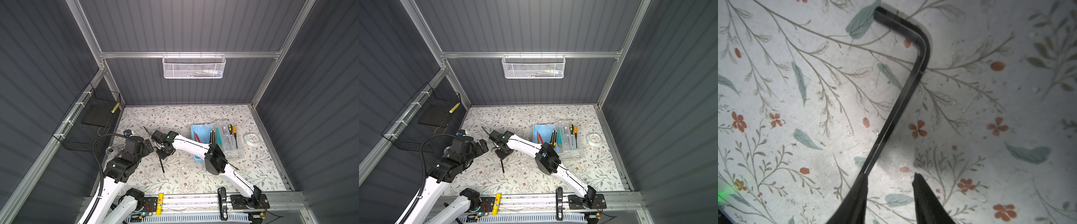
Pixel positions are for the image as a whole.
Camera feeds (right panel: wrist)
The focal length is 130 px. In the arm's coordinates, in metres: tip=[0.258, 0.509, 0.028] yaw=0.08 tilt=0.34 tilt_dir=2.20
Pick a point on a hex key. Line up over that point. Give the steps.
Hex key: pixel (904, 97)
Where the gripper would land: (893, 168)
Gap right in the picture ≈ 0.009 m
Gap up in the picture ≈ 0.057 m
Picture right, in the arm's axes = (cos(yaw), sin(yaw)) = (cos(0.08), sin(0.08)) = (0.997, 0.080)
Picture up, in the arm's axes = (-sin(yaw), cos(yaw)) = (-0.080, 0.997)
Move = gap right · picture right + gap up · picture up = 0.009 · (0.997, 0.080) + 0.057 · (-0.080, 0.997) = (0.004, 0.058) m
Goal = tip + move = (0.258, 0.509) + (0.004, 0.058) = (0.262, 0.567) m
Length of the move = √(0.004² + 0.058²) = 0.058 m
Lined up to begin with (within 0.02 m)? 0.058 ≥ 0.02, so no
